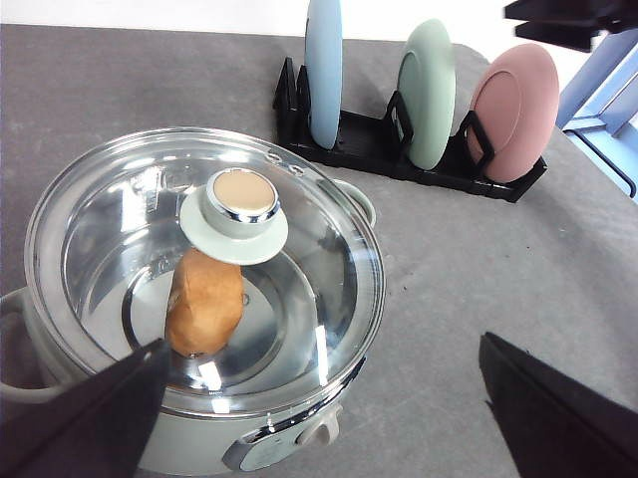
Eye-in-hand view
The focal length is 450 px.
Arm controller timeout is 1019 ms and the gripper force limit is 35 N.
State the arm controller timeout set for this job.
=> 1019 ms
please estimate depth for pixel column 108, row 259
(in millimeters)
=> 364 mm
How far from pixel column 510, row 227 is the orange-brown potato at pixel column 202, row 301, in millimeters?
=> 534 mm
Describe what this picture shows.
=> A white pot with a clear lid and an orange-brown item inside sits on a grey surface, near a black rack holding blue, green and pink plates.
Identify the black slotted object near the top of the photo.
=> It is a rack holding plates upright.
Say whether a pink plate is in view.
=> Yes, there is one.
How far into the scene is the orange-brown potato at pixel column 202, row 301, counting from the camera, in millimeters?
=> 330 mm
